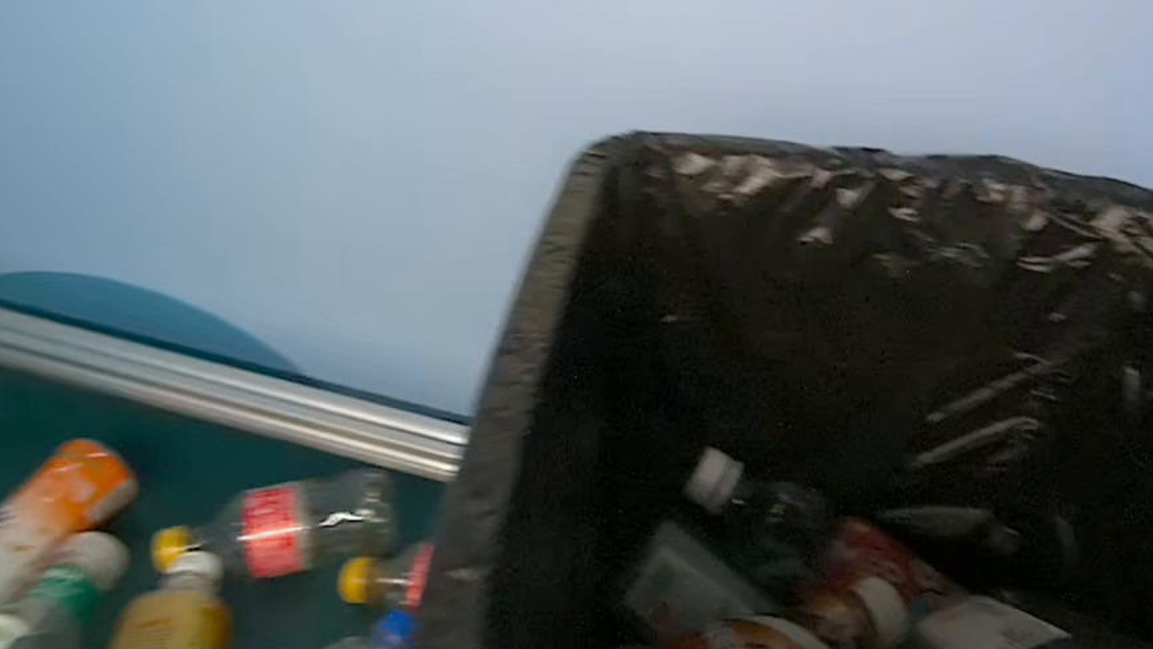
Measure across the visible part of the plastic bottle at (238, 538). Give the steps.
Actual size ≈ 16.3 cm
Opposite edges: (154, 555), (393, 508)
Size in pixels = √((393 - 154)² + (555 - 508)²) = 244 px
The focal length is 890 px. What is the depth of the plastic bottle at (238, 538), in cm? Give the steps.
Depth = focal length · actual size / size in pixels = 890 · 16.3 / 244 = 59.5 cm
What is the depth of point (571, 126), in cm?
53.0
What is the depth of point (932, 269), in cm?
43.2
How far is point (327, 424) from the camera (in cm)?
68.4
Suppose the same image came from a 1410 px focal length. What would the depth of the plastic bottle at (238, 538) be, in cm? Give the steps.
Depth = focal length · actual size / size in pixels = 1410 · 16.3 / 244 = 94.2 cm
